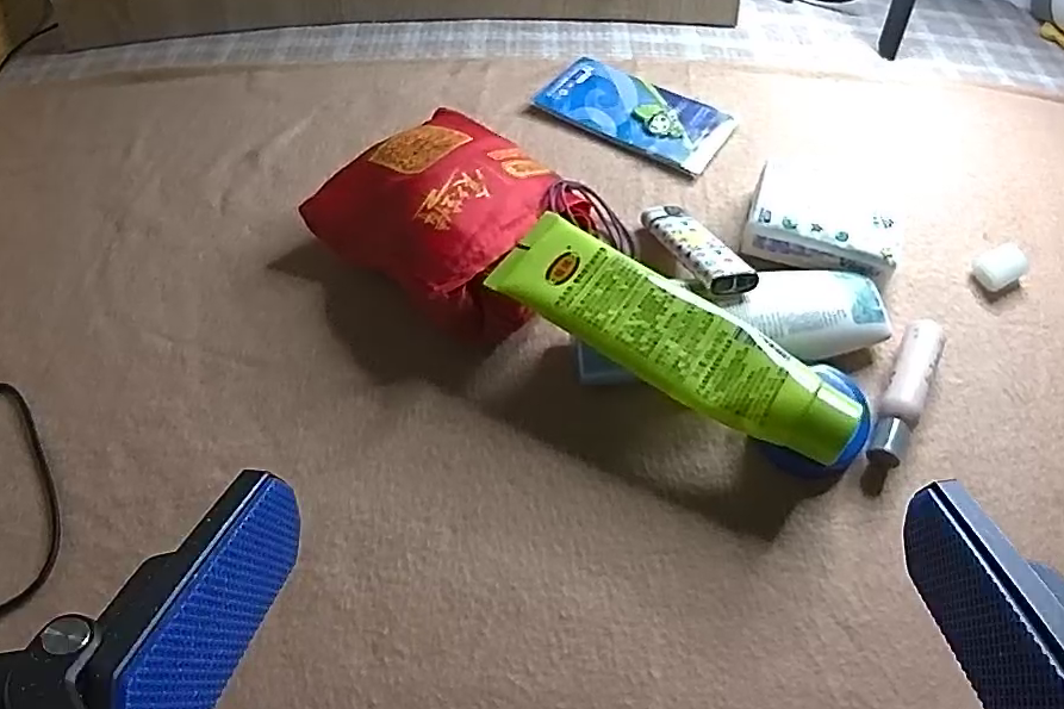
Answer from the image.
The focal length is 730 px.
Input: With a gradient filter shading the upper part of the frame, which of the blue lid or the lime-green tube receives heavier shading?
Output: The lime-green tube
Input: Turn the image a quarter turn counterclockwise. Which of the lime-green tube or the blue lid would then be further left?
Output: The lime-green tube
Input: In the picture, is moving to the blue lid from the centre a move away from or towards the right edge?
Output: Towards
